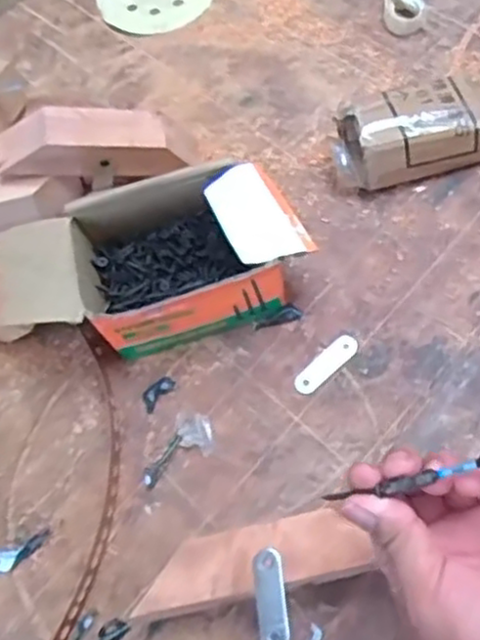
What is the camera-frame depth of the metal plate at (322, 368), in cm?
53.1
